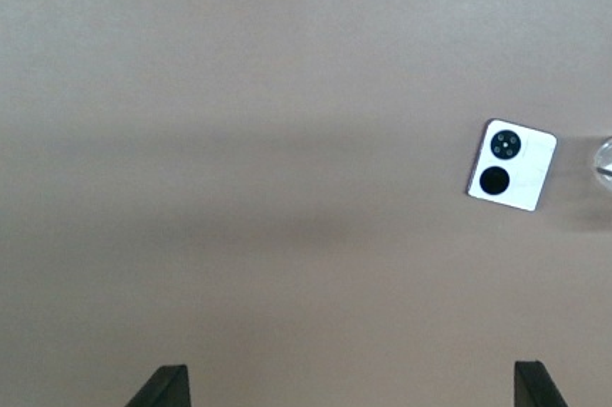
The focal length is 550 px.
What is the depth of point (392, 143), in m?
0.590
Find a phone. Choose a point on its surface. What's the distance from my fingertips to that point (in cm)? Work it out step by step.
Where the fingertips would meet: pixel (352, 372), depth ≈ 16.4 cm
Phone: pixel (517, 154), depth ≈ 58.1 cm
Forward = object depth − fingertip depth = 58.1 − 16.4 = 41.7 cm
Right of the fingertips ≈ 14.6 cm
Down from the fingertips ≈ -7.8 cm
Distance = √(forward² + right² + down²) = √(41.7² + 14.6² + (-7.8)²) = 44.9 cm
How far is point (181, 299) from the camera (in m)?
0.639
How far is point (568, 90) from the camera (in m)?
0.572
